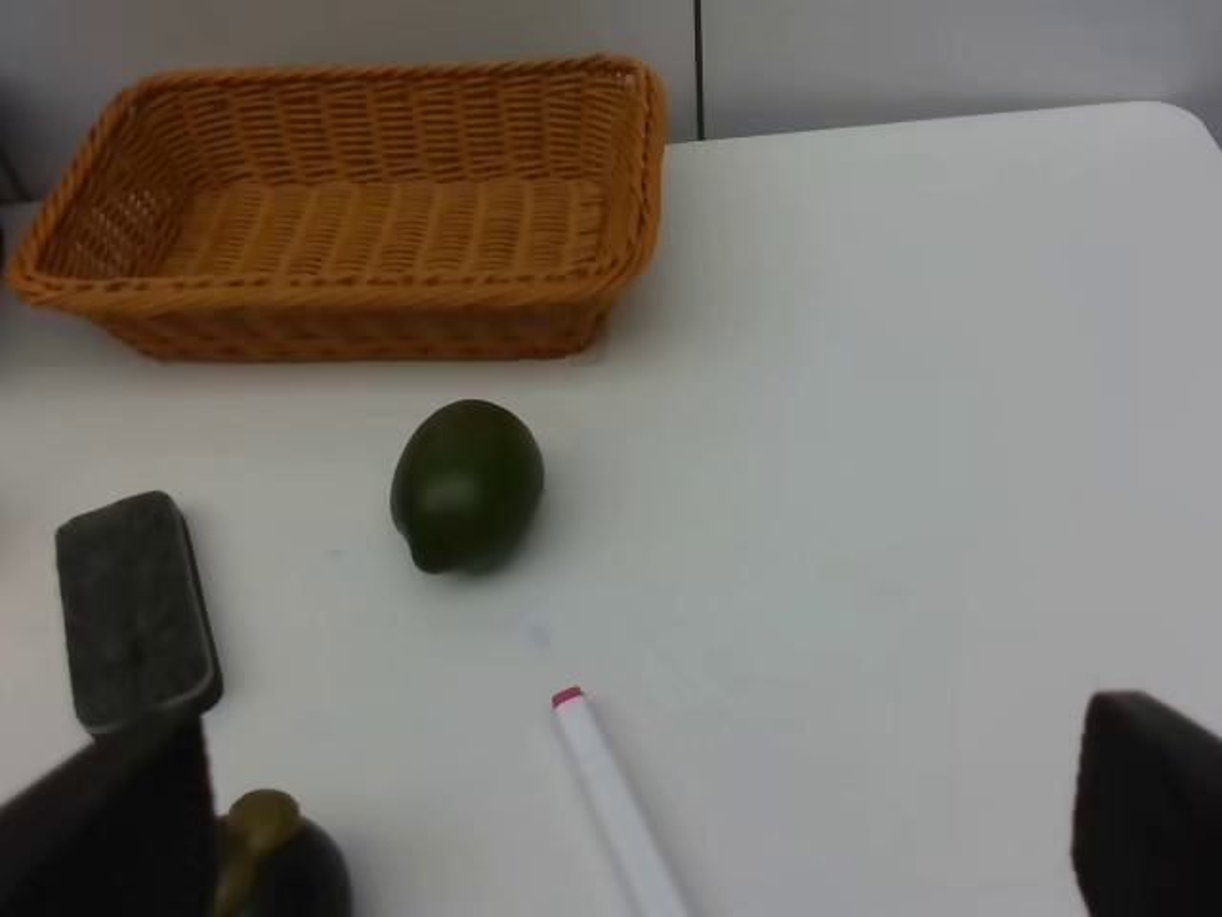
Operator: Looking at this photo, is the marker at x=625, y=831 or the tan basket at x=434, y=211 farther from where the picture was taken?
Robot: The tan basket.
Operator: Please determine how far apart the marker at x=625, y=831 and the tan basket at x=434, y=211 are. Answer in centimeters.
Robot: 38.8 centimeters.
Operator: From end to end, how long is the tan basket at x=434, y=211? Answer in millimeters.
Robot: 295 millimeters.
